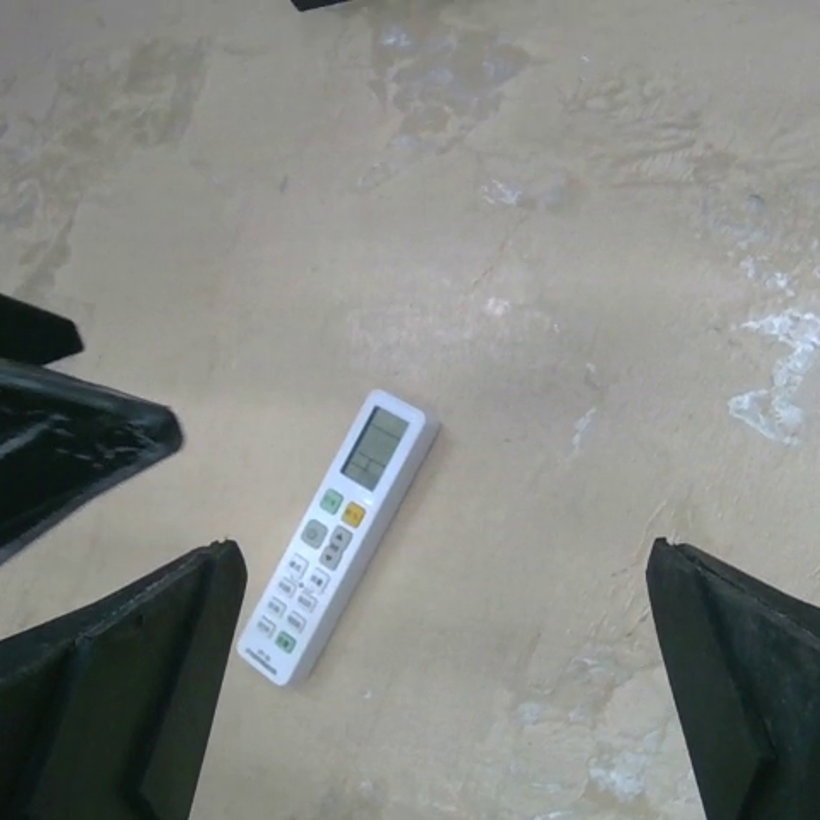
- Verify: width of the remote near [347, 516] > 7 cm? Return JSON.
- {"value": false}
